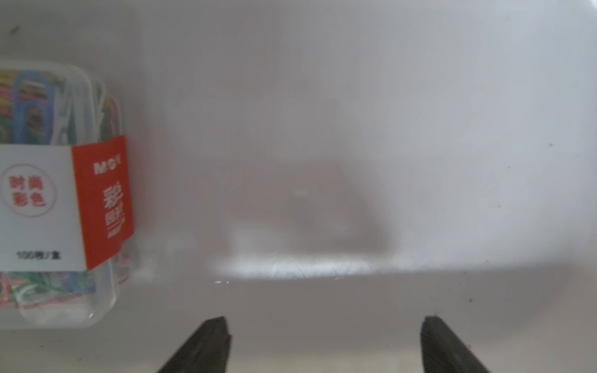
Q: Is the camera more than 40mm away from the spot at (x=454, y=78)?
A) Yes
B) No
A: A
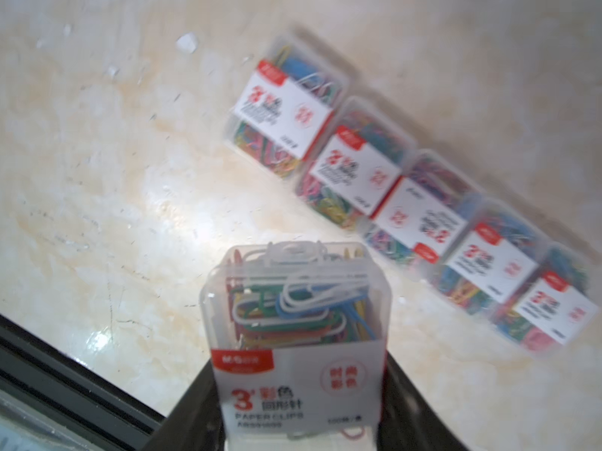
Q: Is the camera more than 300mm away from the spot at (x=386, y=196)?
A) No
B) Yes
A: A
